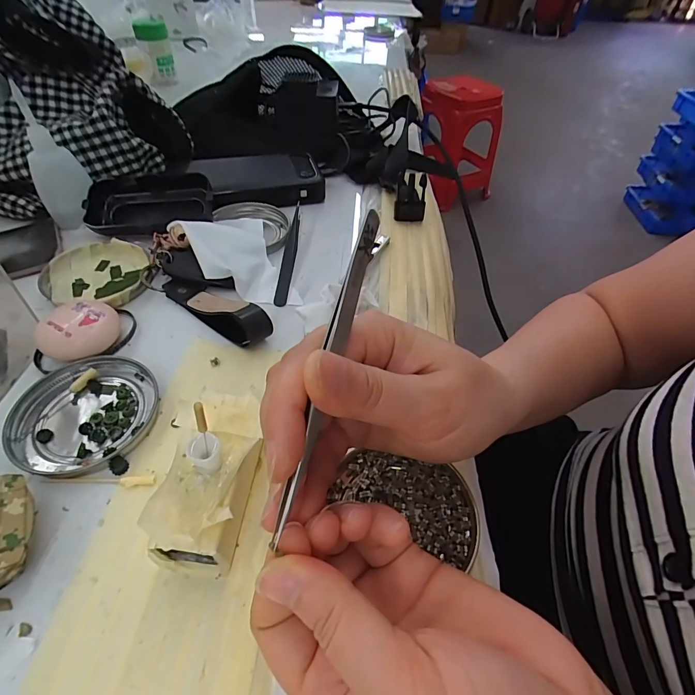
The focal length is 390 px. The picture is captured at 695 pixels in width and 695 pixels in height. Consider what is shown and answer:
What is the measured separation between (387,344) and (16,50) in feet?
1.429

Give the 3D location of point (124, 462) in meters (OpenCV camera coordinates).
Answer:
(-0.123, 0.064, 0.216)

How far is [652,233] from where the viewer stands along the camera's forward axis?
1.858 meters

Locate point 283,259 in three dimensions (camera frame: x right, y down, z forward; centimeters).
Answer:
(-5.6, -7.7, 34.3)

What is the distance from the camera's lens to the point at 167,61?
62.4 cm

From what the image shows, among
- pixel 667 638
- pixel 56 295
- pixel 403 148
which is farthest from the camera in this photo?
pixel 403 148

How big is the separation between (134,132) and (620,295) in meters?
0.461

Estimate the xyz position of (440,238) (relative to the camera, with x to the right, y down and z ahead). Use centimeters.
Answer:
(9.1, -10.7, 38.0)

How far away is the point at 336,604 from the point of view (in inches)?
4.74

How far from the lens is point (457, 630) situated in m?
0.139

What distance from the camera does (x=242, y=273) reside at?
12.25 inches

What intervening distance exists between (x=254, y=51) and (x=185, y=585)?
45.03 inches

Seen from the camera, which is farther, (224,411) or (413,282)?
(413,282)

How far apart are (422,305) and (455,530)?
0.170 m

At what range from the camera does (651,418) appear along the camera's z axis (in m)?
0.212

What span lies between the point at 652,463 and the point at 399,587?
0.149 meters

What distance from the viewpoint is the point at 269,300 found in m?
0.308

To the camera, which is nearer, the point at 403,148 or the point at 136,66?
the point at 403,148

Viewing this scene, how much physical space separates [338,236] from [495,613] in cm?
32.1

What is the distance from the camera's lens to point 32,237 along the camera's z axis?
0.335 m

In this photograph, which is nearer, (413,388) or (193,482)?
(413,388)

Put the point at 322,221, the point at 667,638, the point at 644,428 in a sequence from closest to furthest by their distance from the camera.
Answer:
1. the point at 667,638
2. the point at 644,428
3. the point at 322,221

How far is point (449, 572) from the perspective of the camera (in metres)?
0.158
